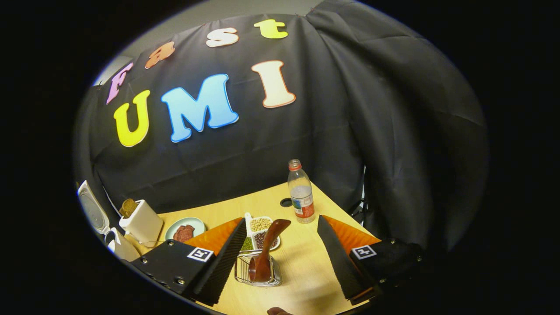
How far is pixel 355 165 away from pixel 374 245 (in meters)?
0.690

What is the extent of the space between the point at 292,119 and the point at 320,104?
17.2cm

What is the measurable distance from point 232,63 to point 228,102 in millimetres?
255

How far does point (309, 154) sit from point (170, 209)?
0.875 metres

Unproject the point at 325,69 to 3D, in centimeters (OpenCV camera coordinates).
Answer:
(23.7, -55.5, 58.3)

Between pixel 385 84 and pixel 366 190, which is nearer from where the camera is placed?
pixel 385 84

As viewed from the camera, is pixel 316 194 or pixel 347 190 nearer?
pixel 316 194

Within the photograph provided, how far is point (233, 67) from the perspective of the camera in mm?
527

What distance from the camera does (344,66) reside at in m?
0.526

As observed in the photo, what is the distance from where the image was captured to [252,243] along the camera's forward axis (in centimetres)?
31.4

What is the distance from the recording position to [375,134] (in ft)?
1.717

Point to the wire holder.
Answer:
[269, 284]

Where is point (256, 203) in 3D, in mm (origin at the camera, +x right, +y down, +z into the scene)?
(-93, 185, 507)

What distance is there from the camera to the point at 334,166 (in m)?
0.696

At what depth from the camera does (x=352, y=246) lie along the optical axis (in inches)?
2.93

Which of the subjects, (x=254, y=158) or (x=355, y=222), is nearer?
(x=355, y=222)

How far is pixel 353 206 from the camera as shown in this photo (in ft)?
2.428

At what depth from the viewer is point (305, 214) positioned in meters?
0.342

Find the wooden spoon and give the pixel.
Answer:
(265, 253)
